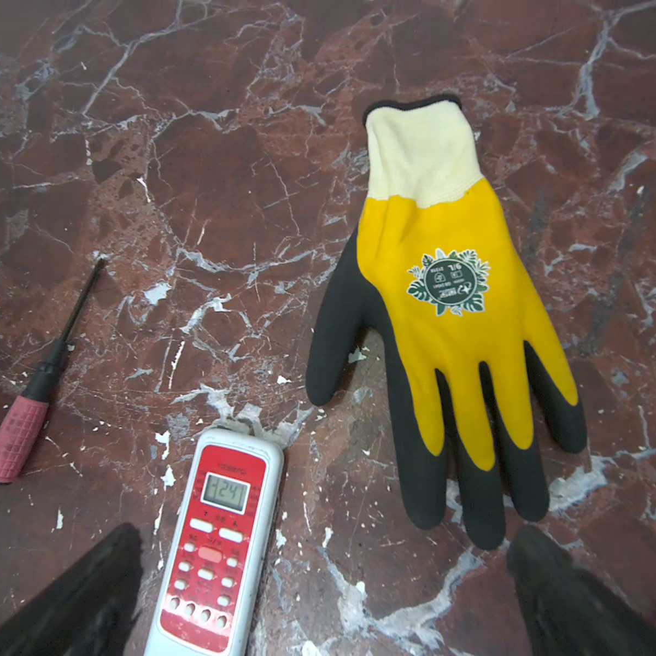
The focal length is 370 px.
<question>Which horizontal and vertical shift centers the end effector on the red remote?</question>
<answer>Slide 2.2 inches to the left and 4.1 inches down.</answer>
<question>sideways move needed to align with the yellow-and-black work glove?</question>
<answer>Around 2.9 inches to the right.</answer>
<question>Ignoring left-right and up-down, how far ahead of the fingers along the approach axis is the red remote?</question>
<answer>Close to 2.9 inches.</answer>
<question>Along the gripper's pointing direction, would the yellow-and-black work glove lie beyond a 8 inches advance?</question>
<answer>nope</answer>
